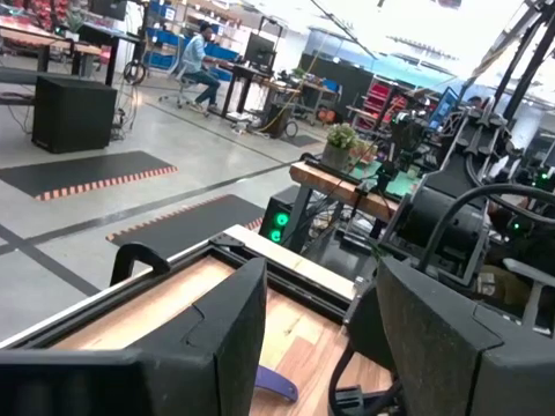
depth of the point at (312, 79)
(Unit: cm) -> roughly 547.4 centimetres
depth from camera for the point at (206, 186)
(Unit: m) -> roughly 3.569 metres
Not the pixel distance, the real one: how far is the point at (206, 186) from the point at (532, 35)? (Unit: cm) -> roughly 270.4 centimetres
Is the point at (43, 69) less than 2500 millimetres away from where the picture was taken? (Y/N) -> N
